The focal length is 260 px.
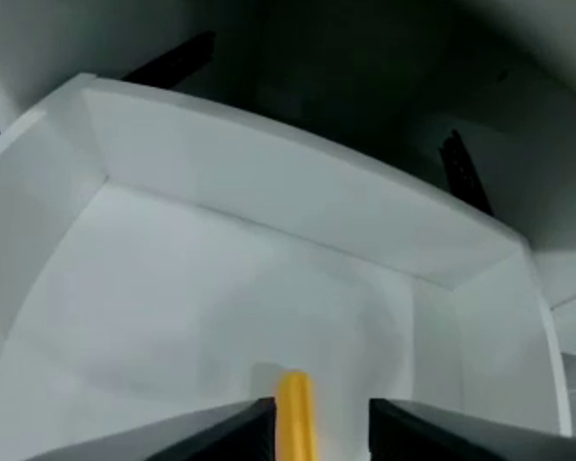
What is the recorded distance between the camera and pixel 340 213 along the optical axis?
0.166m

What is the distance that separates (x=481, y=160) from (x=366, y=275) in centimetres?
21.0

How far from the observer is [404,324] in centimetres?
17.7

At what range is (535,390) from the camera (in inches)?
4.01

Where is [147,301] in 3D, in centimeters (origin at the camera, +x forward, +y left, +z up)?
(14.6, 8.5, -4.0)

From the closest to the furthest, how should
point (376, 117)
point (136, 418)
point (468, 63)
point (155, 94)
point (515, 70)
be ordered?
point (136, 418), point (155, 94), point (515, 70), point (468, 63), point (376, 117)

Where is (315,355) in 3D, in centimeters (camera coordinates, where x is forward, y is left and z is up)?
(15.2, -1.6, -7.8)

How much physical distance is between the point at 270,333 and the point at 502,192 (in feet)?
0.831

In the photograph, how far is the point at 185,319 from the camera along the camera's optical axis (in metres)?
0.146

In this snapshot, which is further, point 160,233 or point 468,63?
point 468,63

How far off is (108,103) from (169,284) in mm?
113

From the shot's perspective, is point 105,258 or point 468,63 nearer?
point 105,258

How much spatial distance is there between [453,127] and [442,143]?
27 millimetres

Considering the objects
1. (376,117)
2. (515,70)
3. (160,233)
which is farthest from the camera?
(376,117)

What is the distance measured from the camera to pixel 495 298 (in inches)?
6.26

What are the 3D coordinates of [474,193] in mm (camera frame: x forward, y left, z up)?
(252, -205, 47)

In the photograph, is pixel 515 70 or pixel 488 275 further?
pixel 515 70

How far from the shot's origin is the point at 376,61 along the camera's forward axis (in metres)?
0.414

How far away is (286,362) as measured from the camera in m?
0.145

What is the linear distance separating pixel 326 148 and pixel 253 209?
67mm

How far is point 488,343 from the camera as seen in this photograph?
15.1 centimetres

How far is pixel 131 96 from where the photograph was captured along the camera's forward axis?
0.132m

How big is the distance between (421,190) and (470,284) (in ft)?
0.365
